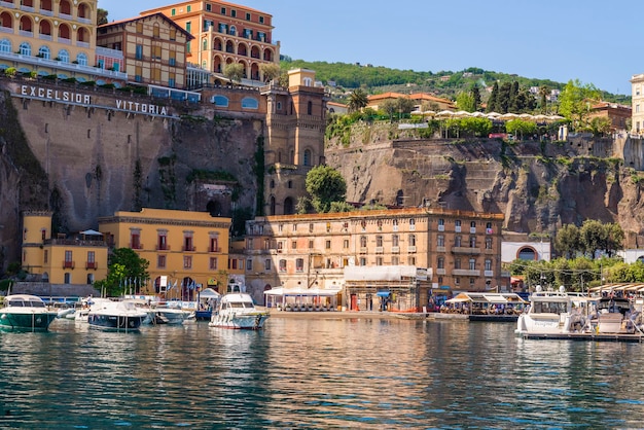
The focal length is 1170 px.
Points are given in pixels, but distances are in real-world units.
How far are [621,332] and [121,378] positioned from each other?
3915 centimetres

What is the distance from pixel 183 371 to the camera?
50.0 m

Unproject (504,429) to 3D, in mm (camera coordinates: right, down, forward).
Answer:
(5626, 6609, 36156)

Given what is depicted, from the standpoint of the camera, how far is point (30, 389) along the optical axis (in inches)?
1678

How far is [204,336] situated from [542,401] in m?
35.3

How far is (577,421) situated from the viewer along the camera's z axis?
38.0m

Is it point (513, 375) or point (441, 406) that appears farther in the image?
point (513, 375)

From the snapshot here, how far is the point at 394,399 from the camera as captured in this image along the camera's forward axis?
1646 inches

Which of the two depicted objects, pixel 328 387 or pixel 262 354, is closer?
pixel 328 387

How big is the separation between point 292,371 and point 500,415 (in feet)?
45.2

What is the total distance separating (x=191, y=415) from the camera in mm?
37688

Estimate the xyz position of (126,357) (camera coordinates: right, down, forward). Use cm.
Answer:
(-944, 686, 5650)

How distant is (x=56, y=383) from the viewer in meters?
44.7

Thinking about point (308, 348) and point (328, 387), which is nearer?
point (328, 387)

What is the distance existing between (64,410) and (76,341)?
29.6m

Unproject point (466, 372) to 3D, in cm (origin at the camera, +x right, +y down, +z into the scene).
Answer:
(636, 694, 5159)

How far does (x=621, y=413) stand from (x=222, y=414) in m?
13.5

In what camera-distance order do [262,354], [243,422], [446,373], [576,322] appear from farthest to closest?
1. [576,322]
2. [262,354]
3. [446,373]
4. [243,422]

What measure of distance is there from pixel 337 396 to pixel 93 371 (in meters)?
12.2

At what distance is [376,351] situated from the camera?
205ft

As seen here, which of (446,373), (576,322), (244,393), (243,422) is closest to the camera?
(243,422)

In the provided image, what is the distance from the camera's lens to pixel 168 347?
208 feet

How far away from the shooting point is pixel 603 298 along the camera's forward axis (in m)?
79.8
